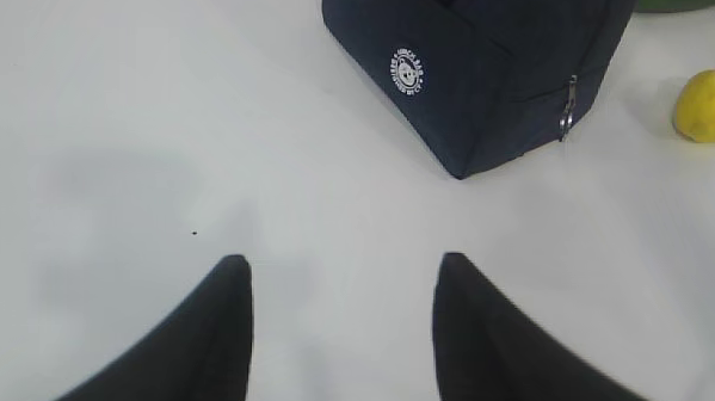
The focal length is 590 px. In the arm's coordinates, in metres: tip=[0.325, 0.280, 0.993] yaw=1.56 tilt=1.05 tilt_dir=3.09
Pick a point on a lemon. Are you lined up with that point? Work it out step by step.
Lemon: at (697, 105)
Spot straight below the gripper: below the picture
Error right in the picture ≈ 0.292 m
Error up in the picture ≈ 0.267 m
Picture right, in the arm's axes = (cos(yaw), sin(yaw)) = (cos(1.56), sin(1.56)) = (0.011, 1.000)
Picture up, in the arm's axes = (-sin(yaw), cos(yaw)) = (-1.000, 0.011)
Move = error right * picture right + error up * picture up = 0.292 * (0.011, 1.000) + 0.267 * (-1.000, 0.011) = (-0.264, 0.295) m
New position = tip + move = (0.325, 0.280) + (-0.264, 0.295) = (0.061, 0.575) m
Distance to move = sqrt((-0.264)^2 + 0.295^2) = 0.396 m
Lined up (within 0.02 m)? 0.396 >= 0.02, so no
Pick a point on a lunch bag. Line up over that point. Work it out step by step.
Lunch bag: at (476, 18)
Spot straight below the gripper: below the picture
Error right in the picture ≈ 0.091 m
Error up in the picture ≈ 0.242 m
Picture right, in the arm's axes = (cos(yaw), sin(yaw)) = (cos(1.56), sin(1.56)) = (0.011, 1.000)
Picture up, in the arm's axes = (-sin(yaw), cos(yaw)) = (-1.000, 0.011)
Move = error right * picture right + error up * picture up = 0.091 * (0.011, 1.000) + 0.242 * (-1.000, 0.011) = (-0.241, 0.094) m
New position = tip + move = (0.325, 0.280) + (-0.241, 0.094) = (0.084, 0.374) m
Distance to move = sqrt((-0.241)^2 + 0.094^2) = 0.259 m
Lined up already (within 0.02 m)? 0.259 >= 0.02, so no
